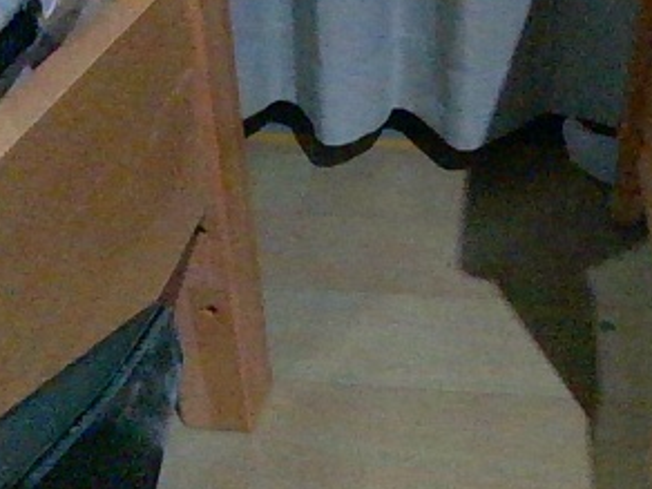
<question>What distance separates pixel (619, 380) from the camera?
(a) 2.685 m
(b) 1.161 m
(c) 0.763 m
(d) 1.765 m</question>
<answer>c</answer>
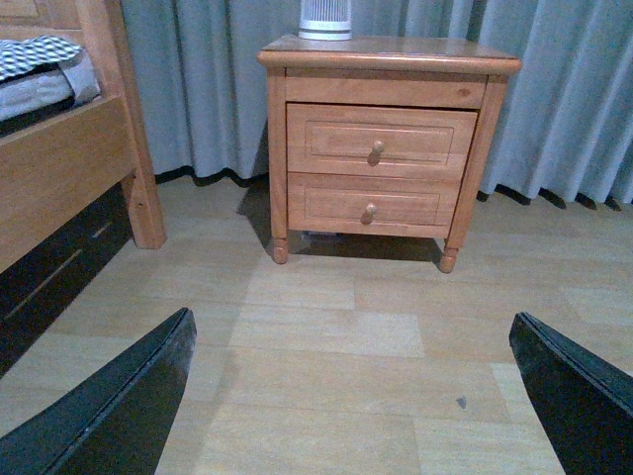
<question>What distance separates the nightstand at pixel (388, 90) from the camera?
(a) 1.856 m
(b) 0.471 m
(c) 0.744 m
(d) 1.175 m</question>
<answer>c</answer>
